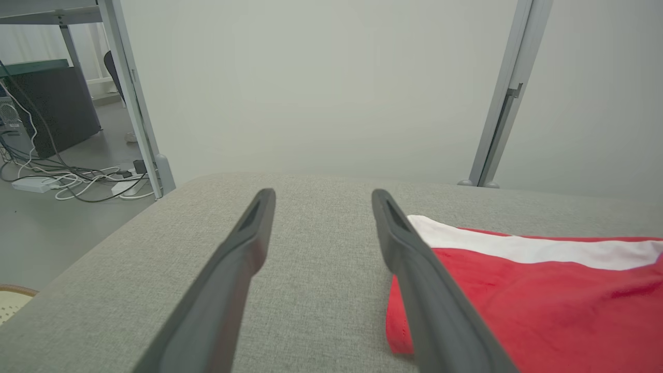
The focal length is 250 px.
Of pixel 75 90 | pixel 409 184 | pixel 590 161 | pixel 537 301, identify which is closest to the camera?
pixel 537 301

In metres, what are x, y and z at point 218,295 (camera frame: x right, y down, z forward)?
(-0.027, 0.028, 0.061)

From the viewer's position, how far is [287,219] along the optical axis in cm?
33.0

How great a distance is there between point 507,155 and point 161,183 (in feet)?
3.705

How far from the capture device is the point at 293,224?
12.65 inches

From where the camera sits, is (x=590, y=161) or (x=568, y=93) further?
(x=590, y=161)

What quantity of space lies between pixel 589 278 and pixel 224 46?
804mm

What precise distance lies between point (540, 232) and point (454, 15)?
49.1cm

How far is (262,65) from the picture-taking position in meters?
0.666

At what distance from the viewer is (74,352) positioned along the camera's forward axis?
0.181 metres

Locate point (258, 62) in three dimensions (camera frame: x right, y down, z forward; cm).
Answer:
(-19.1, -30.9, 66.6)

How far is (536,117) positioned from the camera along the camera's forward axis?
1.993 feet

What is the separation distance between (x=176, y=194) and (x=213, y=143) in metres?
0.421

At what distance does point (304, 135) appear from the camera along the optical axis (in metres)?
0.738

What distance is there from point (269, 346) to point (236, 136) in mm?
687

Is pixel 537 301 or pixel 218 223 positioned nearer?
pixel 537 301

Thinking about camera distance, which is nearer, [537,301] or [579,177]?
[537,301]

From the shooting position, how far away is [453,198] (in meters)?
0.384

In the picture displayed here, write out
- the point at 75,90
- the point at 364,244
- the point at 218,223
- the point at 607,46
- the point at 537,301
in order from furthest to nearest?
the point at 75,90
the point at 607,46
the point at 218,223
the point at 364,244
the point at 537,301

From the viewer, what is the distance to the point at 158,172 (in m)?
0.950

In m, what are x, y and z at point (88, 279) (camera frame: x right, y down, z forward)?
(-0.247, 0.102, 0.248)

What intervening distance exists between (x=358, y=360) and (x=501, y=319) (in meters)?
0.110

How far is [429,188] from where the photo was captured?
0.416 metres
